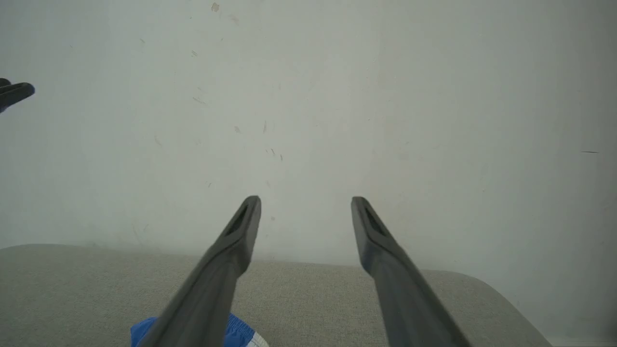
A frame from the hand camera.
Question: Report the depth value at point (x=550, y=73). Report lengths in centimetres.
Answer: Roughly 42.7 centimetres from the viewpoint.

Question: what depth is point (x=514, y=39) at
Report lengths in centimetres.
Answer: About 41.9 centimetres.

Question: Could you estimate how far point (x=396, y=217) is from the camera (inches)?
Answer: Around 21.0 inches.

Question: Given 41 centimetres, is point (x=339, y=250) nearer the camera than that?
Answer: no

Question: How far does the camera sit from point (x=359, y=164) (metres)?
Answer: It's 0.511 metres away.

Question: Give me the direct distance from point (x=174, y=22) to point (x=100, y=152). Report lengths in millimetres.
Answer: Straight line: 362 millimetres.

